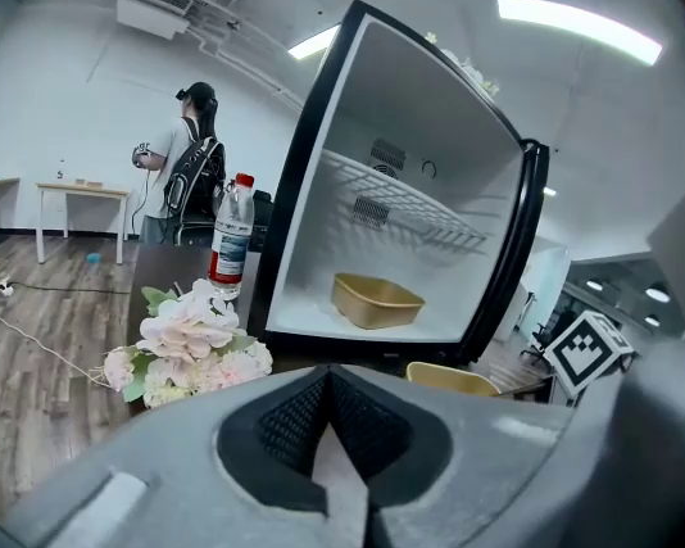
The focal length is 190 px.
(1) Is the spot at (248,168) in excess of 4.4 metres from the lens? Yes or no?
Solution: No
